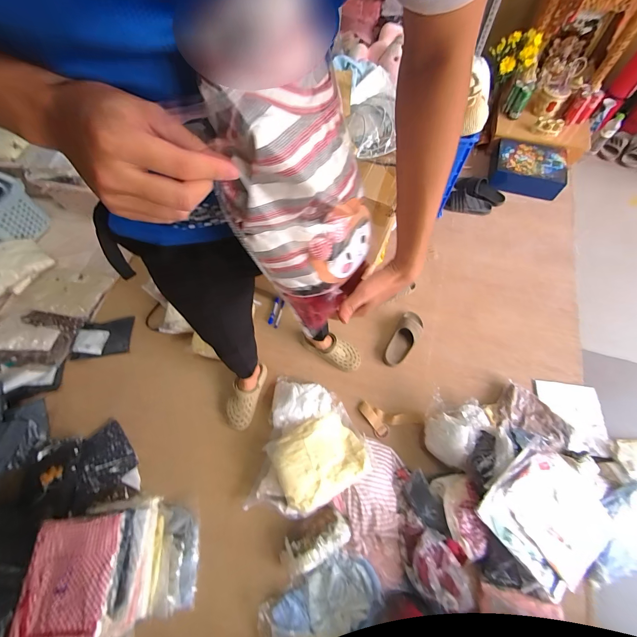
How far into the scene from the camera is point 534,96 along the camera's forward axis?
1671mm

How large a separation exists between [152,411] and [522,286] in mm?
1643

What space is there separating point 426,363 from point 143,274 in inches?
50.34

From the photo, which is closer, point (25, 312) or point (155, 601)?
point (155, 601)

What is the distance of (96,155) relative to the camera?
0.20 metres

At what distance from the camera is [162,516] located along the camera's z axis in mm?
969

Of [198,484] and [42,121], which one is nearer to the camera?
[42,121]

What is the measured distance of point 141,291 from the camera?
1401 mm

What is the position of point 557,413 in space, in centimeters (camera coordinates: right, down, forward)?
(87.7, 34.6, 111.0)

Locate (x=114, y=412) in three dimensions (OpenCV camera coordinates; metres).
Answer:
(-0.788, 0.363, 1.183)

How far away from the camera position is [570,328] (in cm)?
125.9

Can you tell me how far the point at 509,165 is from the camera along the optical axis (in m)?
1.56

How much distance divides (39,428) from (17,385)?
200mm

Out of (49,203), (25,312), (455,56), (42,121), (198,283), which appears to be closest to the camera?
(42,121)

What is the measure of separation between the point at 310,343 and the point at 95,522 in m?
0.84

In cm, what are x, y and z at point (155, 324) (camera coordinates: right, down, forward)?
(-71.2, 2.5, 133.3)

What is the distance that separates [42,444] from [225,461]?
679 mm

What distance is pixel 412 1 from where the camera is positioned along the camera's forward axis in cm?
26.1

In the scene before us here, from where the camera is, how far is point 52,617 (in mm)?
746

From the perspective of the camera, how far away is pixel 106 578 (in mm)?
789

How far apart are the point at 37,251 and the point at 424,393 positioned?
1.88 m

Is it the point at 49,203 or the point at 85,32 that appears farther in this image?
the point at 49,203

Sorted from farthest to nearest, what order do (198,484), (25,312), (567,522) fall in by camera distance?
(25,312)
(198,484)
(567,522)
